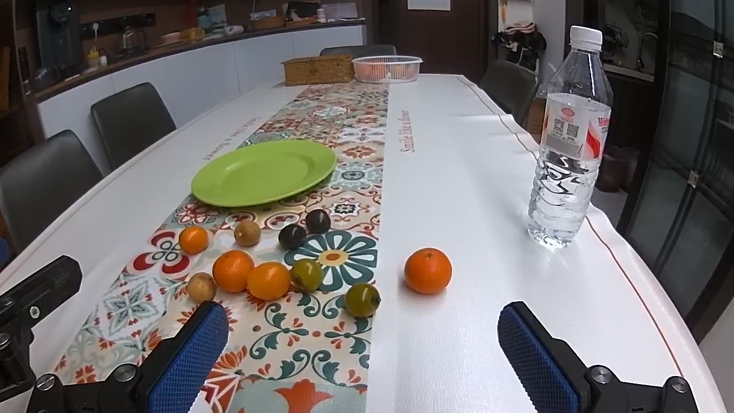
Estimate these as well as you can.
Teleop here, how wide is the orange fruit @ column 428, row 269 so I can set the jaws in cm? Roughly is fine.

Approx. 4 centimetres.

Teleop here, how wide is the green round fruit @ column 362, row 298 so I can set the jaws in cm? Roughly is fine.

Approx. 3 centimetres.

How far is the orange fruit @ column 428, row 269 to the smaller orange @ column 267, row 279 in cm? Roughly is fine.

Approx. 13 centimetres.

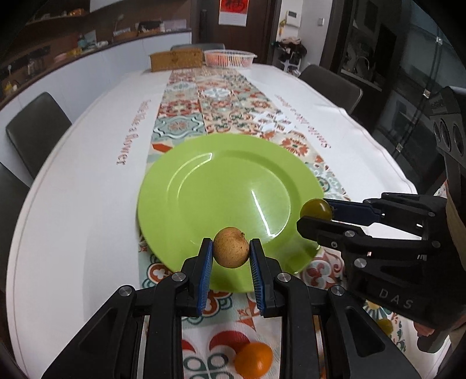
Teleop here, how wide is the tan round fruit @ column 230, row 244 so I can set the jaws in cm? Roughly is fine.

Approx. 2 centimetres.

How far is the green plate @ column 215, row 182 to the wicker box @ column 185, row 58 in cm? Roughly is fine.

Approx. 78 centimetres.

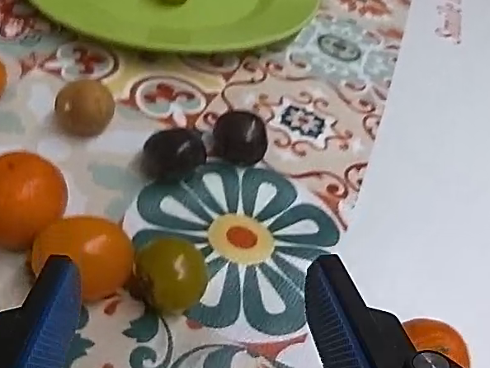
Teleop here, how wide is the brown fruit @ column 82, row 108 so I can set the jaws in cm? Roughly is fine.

Approx. 3 centimetres.

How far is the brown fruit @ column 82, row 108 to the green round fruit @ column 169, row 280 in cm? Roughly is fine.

Approx. 10 centimetres.

